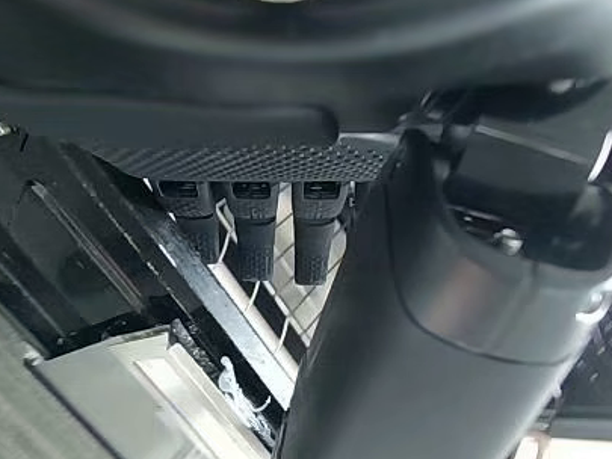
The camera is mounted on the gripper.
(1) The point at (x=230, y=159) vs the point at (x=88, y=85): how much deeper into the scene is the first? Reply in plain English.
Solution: 0.043 m.
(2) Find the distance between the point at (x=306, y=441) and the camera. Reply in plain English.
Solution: Somewhere near 0.084 m.
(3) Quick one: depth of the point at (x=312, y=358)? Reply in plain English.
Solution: I'd say 0.082 m.
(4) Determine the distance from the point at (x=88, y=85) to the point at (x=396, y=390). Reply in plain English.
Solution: Looks like 0.060 m.
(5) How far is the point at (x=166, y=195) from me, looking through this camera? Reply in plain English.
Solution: The camera is 0.141 m from the point at (x=166, y=195).
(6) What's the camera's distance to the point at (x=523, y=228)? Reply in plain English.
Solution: That's 0.063 m.
